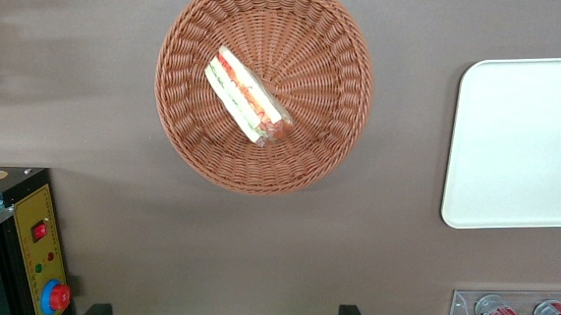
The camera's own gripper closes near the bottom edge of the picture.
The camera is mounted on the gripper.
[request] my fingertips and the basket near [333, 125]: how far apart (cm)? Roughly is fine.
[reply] Approximately 44 cm.
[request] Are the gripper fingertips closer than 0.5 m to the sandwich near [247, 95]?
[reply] Yes.
